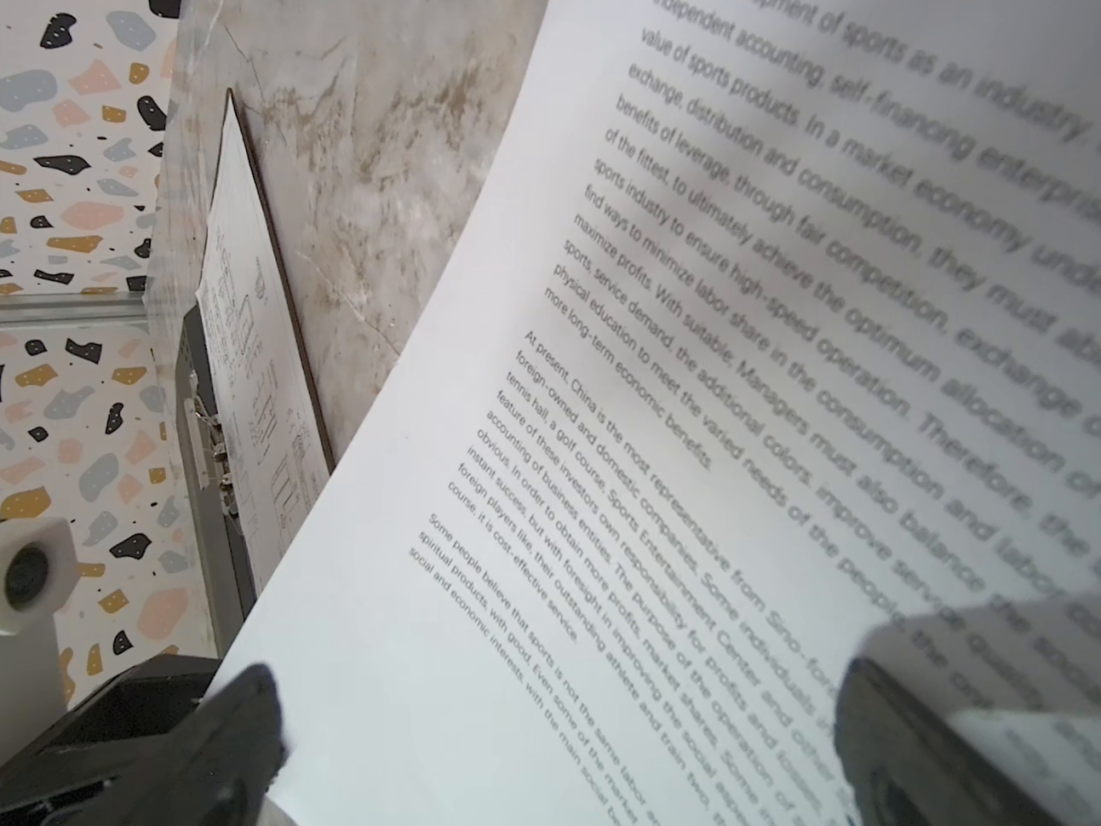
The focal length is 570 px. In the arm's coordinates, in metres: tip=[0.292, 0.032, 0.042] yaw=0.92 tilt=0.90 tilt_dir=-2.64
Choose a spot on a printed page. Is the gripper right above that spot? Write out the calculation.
Printed page: pixel (900, 353)
Where the gripper would land: (696, 602)
Offset right in the image ≈ 0.035 m
Offset up in the image ≈ 0.053 m
Image right, in the arm's axes = (cos(yaw), sin(yaw)) = (cos(0.92), sin(0.92)) = (0.606, 0.796)
Image up, in the arm's axes = (-sin(yaw), cos(yaw)) = (-0.796, 0.606)
Move = offset right * image right + offset up * image up = 0.035 * (0.606, 0.796) + 0.053 * (-0.796, 0.606) = (-0.021, 0.060) m
Target = tip + move = (0.292, 0.032) + (-0.021, 0.060) = (0.271, 0.092) m
Distance to move = sqrt((-0.021)^2 + 0.060^2) = 0.064 m
Lined up (within 0.02 m)? 0.064 >= 0.02, so no
